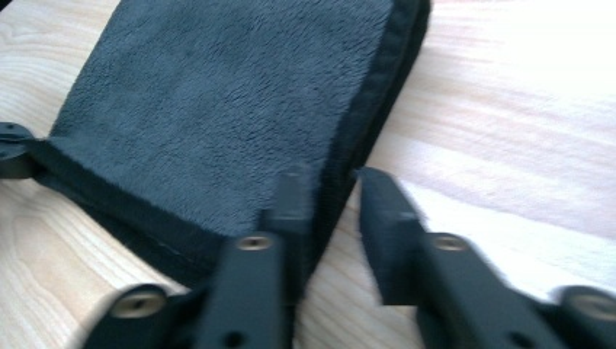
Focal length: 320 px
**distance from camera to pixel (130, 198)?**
~0.152 metres

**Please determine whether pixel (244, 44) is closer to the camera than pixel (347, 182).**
nope

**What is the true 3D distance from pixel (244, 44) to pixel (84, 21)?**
~0.235 metres

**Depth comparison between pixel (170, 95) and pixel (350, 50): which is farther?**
pixel (170, 95)

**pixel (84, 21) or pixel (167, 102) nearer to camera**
pixel (167, 102)

